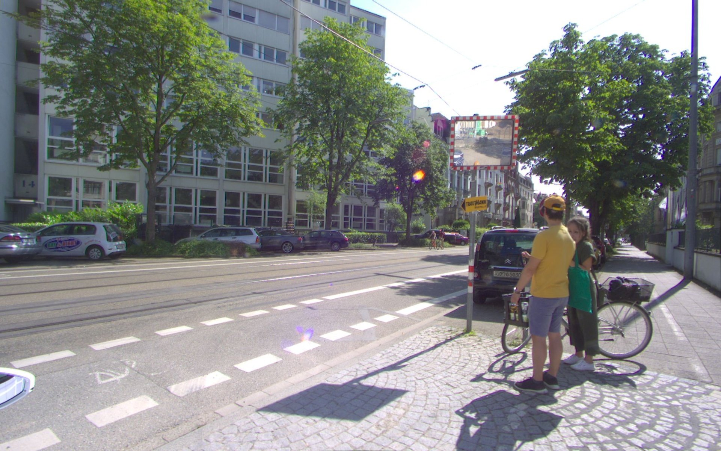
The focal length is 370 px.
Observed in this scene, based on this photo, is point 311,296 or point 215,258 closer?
point 311,296

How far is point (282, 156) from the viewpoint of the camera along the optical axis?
29.2 m

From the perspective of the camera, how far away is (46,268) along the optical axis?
11.8m

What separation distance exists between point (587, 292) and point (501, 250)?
13.2 ft

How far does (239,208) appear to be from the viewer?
3102cm

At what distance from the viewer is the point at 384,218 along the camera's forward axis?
46.4 m

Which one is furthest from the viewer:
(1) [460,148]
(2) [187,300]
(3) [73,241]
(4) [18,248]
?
(3) [73,241]

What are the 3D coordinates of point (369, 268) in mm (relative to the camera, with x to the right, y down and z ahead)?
(345, 1370, 14368)

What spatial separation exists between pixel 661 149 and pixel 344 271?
27.7 meters

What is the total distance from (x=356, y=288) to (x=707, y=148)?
55.3m

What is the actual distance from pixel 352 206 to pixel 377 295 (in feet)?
112

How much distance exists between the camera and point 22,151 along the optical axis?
2553 centimetres

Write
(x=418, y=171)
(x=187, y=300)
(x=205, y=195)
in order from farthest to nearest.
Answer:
(x=418, y=171), (x=205, y=195), (x=187, y=300)

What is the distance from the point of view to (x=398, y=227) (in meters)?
45.9

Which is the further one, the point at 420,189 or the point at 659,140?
the point at 420,189

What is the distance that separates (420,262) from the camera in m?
18.5

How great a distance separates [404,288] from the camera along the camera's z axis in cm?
987

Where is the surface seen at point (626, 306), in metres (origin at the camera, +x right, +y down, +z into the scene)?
(3.08, 0.83, 4.28)

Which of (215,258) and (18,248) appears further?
(215,258)

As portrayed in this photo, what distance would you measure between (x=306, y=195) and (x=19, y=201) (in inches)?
854

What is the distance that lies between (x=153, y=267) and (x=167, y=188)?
58.8 feet

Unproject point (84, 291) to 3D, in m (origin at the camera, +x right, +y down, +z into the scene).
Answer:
(-5.88, 1.19, 7.83)

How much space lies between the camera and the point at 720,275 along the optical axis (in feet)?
33.5
